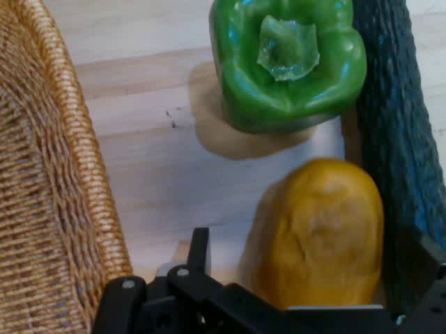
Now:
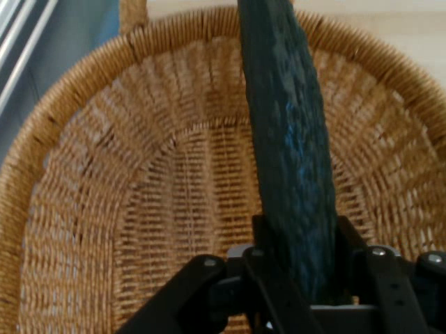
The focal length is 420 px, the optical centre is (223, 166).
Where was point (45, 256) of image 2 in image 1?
out of view
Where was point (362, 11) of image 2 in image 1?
out of view
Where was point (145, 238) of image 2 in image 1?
out of view
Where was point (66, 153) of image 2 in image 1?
out of view
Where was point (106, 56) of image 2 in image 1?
out of view
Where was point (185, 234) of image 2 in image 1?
out of view
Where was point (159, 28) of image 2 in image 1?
out of view
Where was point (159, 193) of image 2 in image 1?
out of view
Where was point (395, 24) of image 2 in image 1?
out of view
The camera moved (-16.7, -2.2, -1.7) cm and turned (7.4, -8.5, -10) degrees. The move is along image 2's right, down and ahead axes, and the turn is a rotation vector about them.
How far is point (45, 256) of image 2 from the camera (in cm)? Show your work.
Match in image 1: out of view, so can't triangulate
Depth by eye ≈ 25.4 cm
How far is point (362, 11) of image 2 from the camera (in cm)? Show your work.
Match in image 1: out of view, so can't triangulate
Depth by eye ≈ 35.2 cm
